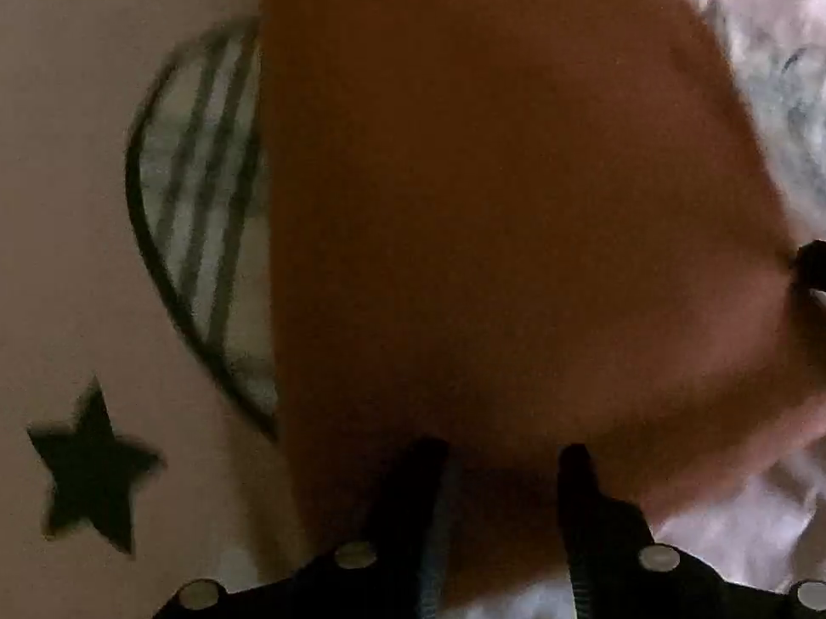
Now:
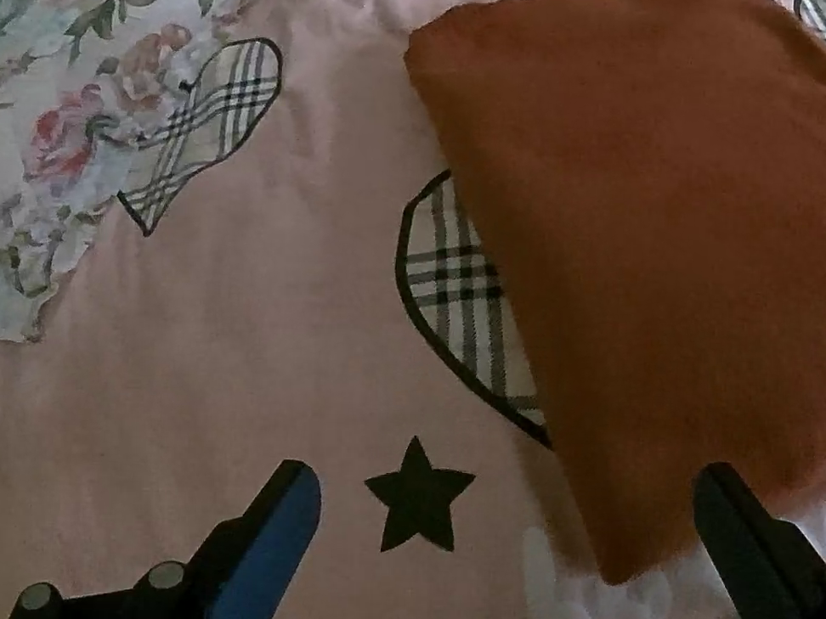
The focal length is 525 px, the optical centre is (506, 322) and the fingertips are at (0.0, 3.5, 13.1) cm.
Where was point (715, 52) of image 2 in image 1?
[606, 23]
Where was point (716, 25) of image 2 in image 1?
out of view
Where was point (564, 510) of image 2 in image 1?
[277, 532]
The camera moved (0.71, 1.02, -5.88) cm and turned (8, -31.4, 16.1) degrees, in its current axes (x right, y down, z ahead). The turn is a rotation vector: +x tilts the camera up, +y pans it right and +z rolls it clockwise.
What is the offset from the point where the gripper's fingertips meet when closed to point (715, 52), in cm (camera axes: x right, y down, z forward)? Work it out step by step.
Match in image 1: (606, 23)
Lens distortion: too large to triangulate
Depth: about 23.5 cm
Right of the camera: about 11.1 cm
Down from the camera: about -14.3 cm
From the fingertips = (right, down, depth) - fingertips = (11.1, -14.3, 23.5) - (0.0, 3.5, 13.1) = (11.1, -17.8, 10.4) cm
Between the fingers? no
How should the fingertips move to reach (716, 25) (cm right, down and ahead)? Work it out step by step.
Match in image 1: out of view, so can't triangulate
Depth: about 24.4 cm
Right of the camera: about 11.9 cm
Down from the camera: about -16.7 cm
From the fingertips = (right, down, depth) - fingertips = (11.9, -16.7, 24.4) - (0.0, 3.5, 13.1) = (11.9, -20.2, 11.3) cm
Between the fingers? no
